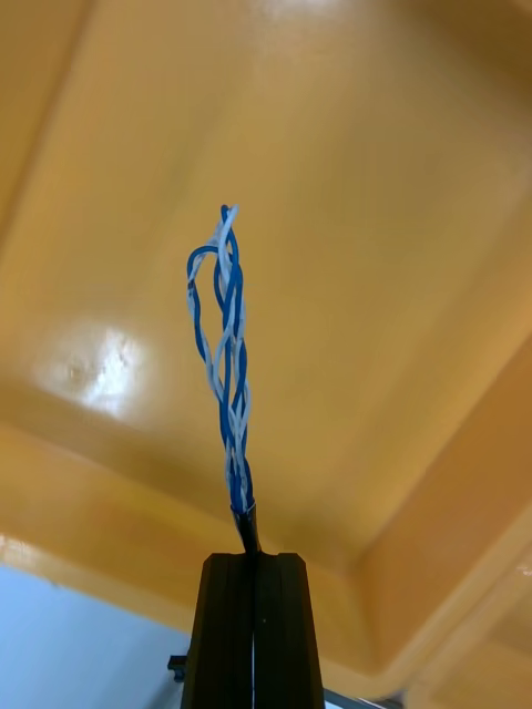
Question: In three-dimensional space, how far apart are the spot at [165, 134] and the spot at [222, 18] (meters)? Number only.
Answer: 0.055

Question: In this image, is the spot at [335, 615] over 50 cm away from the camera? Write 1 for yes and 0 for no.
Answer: 0

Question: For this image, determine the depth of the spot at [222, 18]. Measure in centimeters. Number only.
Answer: 19.1

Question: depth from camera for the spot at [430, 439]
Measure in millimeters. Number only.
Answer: 257

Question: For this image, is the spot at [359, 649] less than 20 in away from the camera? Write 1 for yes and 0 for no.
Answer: 1

